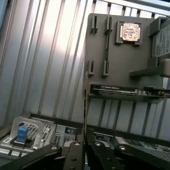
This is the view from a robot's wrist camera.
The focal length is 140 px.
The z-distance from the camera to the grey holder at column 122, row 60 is 36.0 cm.
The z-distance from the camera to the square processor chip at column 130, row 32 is 34.9 cm.
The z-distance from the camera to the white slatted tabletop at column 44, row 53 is 35.3 cm.
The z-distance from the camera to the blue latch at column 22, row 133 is 19.2 cm.
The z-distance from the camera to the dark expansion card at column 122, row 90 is 28.5 cm.
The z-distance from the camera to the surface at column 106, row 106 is 36.7 cm.
